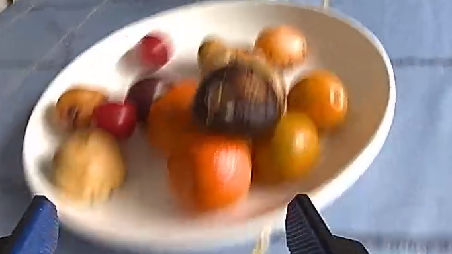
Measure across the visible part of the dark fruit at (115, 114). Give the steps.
Real span ≈ 2.7 cm
Opposite edges: (99, 105), (135, 127)
Apparent span = √((135 − 99)² + (127 − 105)²) = 42 px
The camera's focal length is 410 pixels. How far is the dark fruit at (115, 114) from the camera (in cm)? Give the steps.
Distance = focal length × real span / apparent span = 410 × 2.7 / 42 = 26.4 cm
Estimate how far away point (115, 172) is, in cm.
23.6
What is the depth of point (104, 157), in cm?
23.4
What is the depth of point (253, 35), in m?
0.347
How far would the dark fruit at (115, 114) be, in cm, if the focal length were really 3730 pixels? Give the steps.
Distance = focal length × real span / apparent span = 3730 × 2.7 / 42 = 239.8 cm
